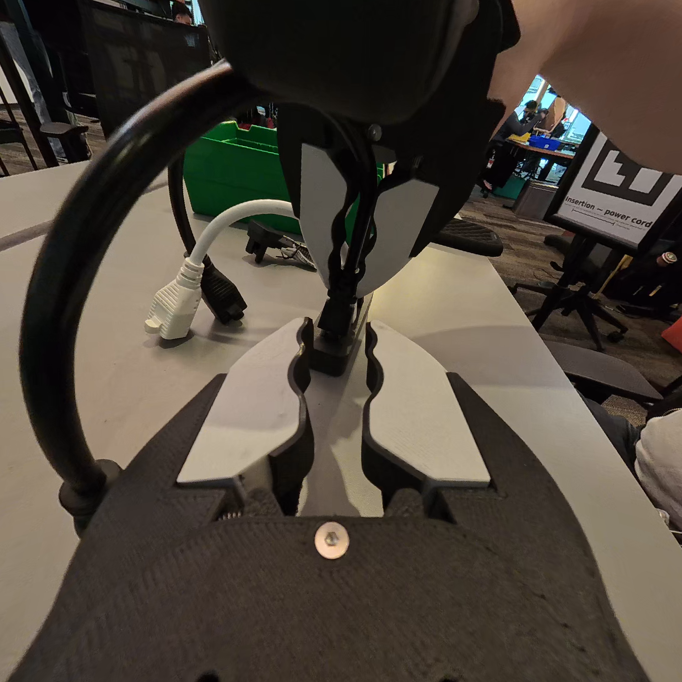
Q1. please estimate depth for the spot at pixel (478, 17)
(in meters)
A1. 0.089

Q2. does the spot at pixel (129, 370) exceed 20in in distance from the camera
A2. No

